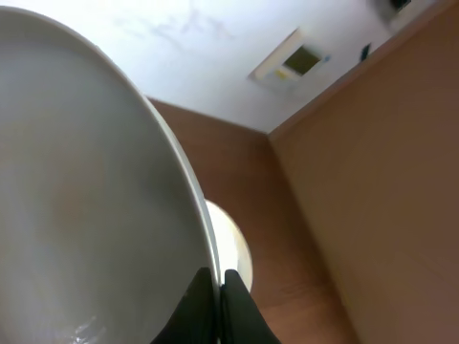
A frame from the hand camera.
> How far away does the spot at pixel (375, 47) sit from the point where this was shot (millimeters)? Return JSON.
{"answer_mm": 693}
> Estimate the distance from the camera to the spot at pixel (347, 223). Use millimeters. Return JSON.
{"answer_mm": 708}
> Judge whether the spot at pixel (190, 105) lies more than 2000 millimeters away from the camera. Return JSON.
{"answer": false}
> Compare the depth of the spot at pixel (351, 13) and the spot at pixel (229, 97). Which is farther? Return JSON.
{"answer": "spot at pixel (229, 97)"}
> From this vantage point, how far off is the spot at pixel (235, 171) (millimeters)? Return JSON.
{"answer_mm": 672}
